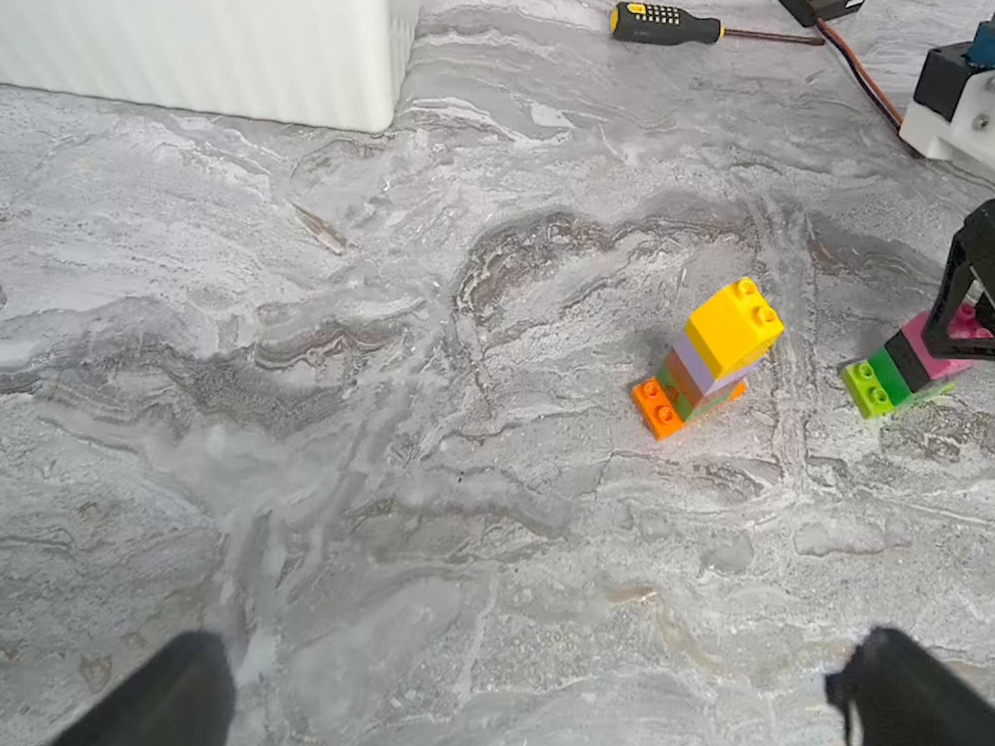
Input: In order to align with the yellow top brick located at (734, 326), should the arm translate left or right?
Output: right
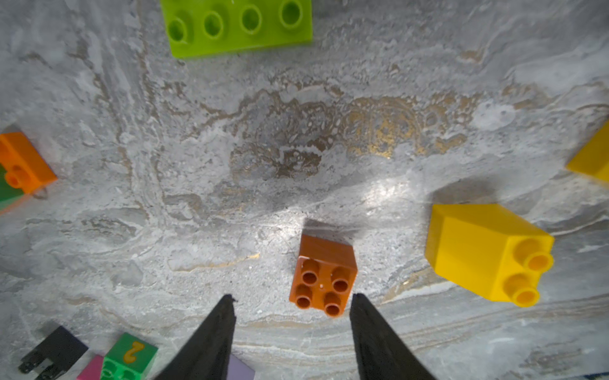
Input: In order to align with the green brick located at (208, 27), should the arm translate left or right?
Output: left
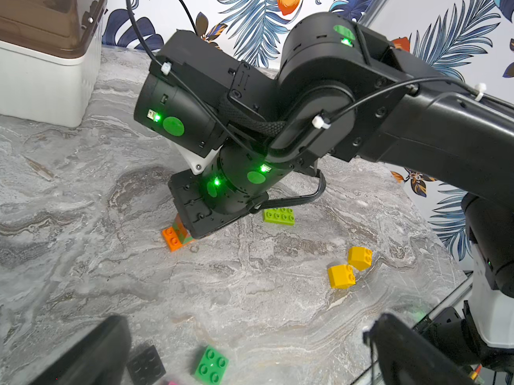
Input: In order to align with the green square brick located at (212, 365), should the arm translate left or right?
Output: left
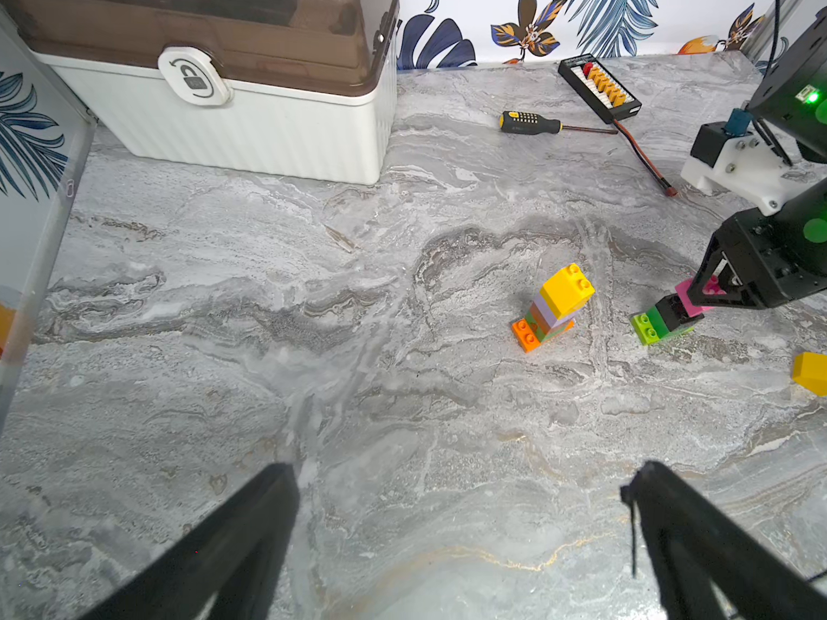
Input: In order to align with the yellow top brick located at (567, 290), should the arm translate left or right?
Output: right
